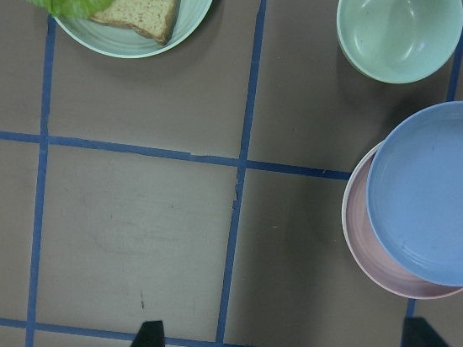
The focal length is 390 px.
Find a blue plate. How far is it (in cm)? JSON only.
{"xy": [442, 186], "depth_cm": 47.3}
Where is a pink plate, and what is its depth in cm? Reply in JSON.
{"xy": [372, 258], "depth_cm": 49.1}
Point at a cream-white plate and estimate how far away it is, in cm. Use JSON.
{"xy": [124, 43], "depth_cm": 45.5}
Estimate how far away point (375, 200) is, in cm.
45.8
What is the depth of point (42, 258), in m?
0.50
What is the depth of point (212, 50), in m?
0.46
